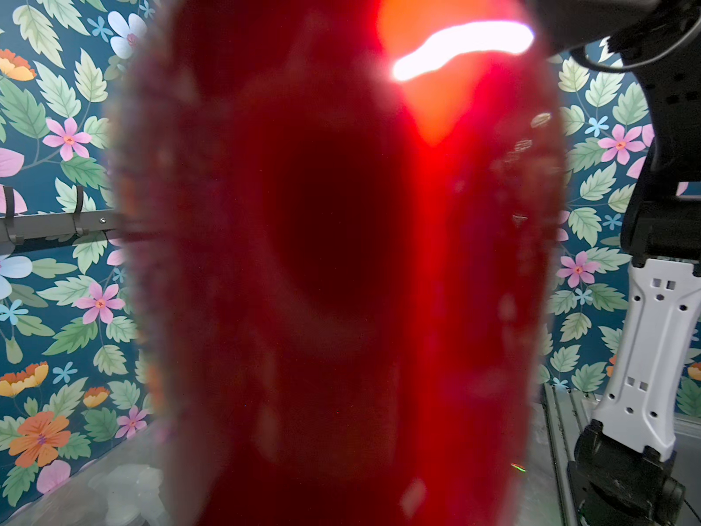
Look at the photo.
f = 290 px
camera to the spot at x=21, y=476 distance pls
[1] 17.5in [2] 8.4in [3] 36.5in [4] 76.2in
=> 1
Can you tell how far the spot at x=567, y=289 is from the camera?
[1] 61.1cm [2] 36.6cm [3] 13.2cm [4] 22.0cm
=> 1
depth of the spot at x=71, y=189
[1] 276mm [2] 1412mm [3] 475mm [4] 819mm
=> 3
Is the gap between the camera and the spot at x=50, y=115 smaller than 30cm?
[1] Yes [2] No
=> 2
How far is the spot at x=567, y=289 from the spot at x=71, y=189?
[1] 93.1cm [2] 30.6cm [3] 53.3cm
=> 1
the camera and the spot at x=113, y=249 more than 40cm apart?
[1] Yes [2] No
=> 1
